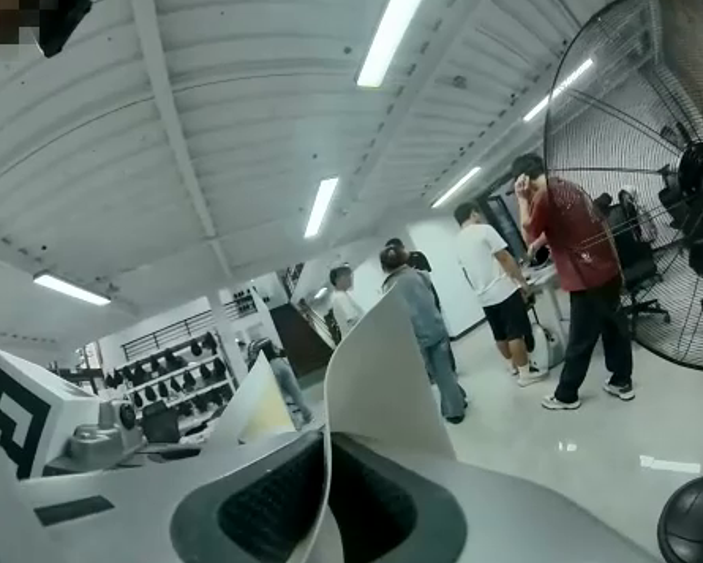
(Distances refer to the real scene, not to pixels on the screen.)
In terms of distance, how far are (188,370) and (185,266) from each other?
1621 millimetres

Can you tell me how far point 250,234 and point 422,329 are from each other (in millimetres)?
2834

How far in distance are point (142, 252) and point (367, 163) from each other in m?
3.035

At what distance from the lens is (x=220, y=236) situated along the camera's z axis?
276.9 cm

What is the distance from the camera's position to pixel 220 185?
7.294ft

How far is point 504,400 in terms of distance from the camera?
1.716 m

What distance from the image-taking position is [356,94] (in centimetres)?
194.1

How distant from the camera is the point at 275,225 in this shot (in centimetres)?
349.9

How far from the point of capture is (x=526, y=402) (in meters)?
1.546

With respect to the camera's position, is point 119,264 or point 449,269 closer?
point 119,264

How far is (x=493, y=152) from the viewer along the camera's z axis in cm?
373.3

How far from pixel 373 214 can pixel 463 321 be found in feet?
8.786

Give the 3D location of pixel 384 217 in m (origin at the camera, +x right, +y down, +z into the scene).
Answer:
(0.677, -1.302, 4.874)

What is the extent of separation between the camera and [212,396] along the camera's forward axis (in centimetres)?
295.8

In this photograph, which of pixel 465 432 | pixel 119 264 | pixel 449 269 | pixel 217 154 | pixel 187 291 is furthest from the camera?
pixel 449 269

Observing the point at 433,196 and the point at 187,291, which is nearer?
the point at 187,291

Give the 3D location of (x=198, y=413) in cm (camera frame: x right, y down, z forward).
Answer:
(-227.9, 193.6, 280.9)

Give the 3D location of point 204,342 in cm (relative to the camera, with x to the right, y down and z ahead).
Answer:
(-225.9, 89.9, 319.9)

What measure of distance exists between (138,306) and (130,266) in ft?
4.864

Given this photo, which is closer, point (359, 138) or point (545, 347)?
point (545, 347)

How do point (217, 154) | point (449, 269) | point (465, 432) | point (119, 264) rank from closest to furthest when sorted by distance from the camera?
point (465, 432) < point (217, 154) < point (119, 264) < point (449, 269)

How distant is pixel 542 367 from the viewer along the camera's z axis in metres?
1.755

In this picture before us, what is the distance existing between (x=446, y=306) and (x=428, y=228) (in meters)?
1.561
